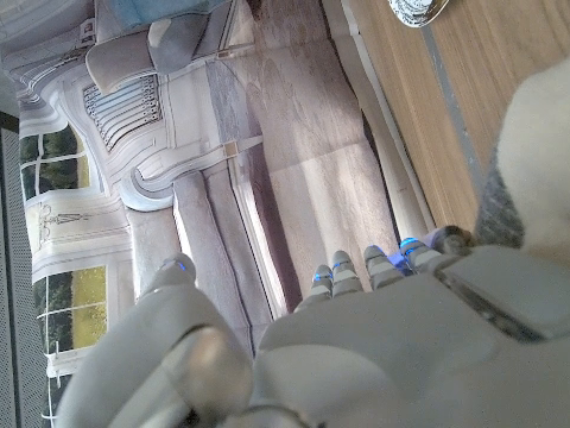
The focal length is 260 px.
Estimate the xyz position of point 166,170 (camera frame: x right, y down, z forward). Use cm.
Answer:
(-22.5, -7.5, 49.2)

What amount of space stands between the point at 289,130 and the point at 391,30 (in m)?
0.183

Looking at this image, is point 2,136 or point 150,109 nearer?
point 150,109

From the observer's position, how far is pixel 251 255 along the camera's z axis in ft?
1.491

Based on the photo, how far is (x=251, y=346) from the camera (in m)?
0.479

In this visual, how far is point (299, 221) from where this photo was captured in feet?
1.399

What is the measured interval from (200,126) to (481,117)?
0.420 m

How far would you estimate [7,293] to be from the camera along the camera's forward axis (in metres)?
1.045

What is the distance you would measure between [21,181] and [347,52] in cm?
81.6

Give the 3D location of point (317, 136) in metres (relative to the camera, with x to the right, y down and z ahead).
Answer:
(0.052, -0.115, 0.434)

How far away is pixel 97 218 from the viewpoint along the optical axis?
23.90 inches

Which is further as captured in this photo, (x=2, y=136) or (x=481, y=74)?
(x=2, y=136)

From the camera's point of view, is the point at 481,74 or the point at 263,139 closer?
the point at 481,74

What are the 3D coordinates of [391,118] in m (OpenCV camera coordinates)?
(0.170, -0.141, 0.441)

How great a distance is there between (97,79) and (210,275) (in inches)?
18.23

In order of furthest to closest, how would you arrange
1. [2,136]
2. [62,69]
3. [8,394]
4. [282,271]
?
[2,136], [8,394], [62,69], [282,271]

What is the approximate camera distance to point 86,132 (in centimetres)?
60.2

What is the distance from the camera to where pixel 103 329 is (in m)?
0.536

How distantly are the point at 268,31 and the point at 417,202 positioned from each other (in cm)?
40.5

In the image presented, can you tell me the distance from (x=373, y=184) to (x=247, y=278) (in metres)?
0.254

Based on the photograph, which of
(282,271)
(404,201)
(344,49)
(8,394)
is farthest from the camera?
(8,394)

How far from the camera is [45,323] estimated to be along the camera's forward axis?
1.753ft

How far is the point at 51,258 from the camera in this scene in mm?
566
